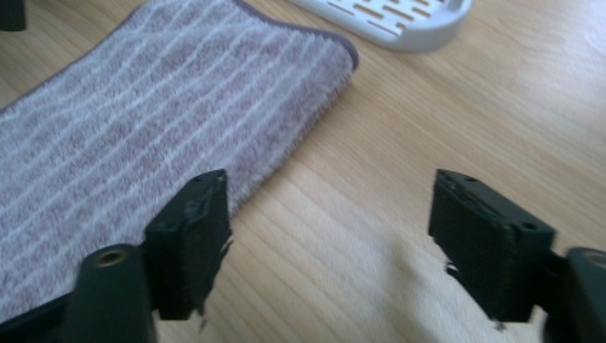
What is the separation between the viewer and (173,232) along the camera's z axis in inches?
2.52

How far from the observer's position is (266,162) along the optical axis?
139 millimetres

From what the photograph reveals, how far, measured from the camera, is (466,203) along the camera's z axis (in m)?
0.08

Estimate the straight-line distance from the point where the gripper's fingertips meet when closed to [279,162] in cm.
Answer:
3.8

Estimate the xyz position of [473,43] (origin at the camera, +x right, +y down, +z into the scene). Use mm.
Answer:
(100, -74, 179)

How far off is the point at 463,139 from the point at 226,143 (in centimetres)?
11.5

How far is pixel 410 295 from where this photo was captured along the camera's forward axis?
0.12m

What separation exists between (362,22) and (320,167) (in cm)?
10.0

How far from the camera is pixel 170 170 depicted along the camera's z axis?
0.469ft

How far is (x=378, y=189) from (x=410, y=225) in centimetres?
2.1

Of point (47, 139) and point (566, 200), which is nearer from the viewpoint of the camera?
point (566, 200)

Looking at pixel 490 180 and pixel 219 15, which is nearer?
pixel 490 180

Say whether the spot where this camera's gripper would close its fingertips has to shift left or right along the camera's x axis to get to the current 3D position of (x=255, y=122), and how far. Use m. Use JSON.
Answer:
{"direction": "left", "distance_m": 0.031}

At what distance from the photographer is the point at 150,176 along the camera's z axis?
143 mm

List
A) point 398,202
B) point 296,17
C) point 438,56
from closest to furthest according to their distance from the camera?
1. point 398,202
2. point 438,56
3. point 296,17

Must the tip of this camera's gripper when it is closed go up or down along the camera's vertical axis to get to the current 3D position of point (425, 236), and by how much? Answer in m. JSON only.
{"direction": "down", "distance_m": 0.021}

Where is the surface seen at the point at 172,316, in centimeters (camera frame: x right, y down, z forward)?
(-2.9, 3.2, 6.9)

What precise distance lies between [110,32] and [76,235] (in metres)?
0.14

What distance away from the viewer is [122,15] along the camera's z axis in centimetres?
21.7

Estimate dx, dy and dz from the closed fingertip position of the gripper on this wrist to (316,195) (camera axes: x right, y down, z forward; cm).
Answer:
(-0.2, 0.5, 3.3)

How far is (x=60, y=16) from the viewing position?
0.22 metres

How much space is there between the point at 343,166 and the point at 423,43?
0.291 feet

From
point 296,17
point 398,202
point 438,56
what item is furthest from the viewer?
point 296,17

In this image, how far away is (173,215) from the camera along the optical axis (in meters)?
0.07

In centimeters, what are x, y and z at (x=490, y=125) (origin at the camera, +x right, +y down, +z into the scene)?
(9.4, -2.3, 15.4)

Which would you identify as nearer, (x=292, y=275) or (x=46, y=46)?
(x=292, y=275)

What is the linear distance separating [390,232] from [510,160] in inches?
2.68
